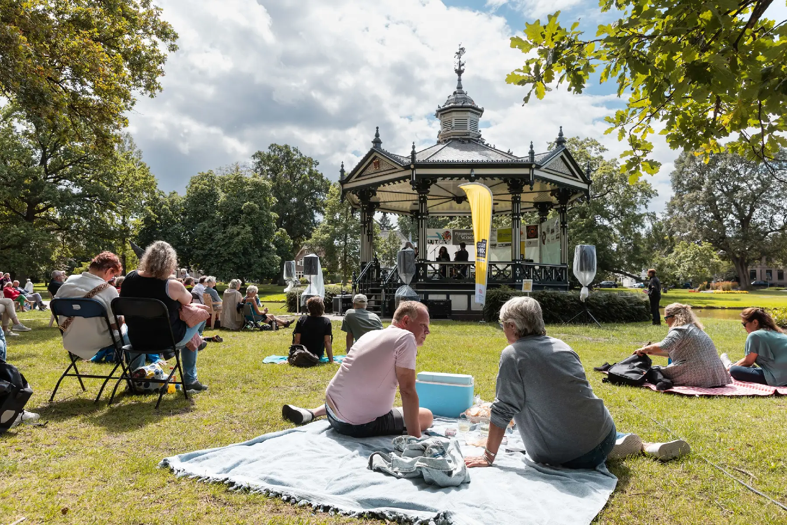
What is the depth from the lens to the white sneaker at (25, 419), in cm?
441.0
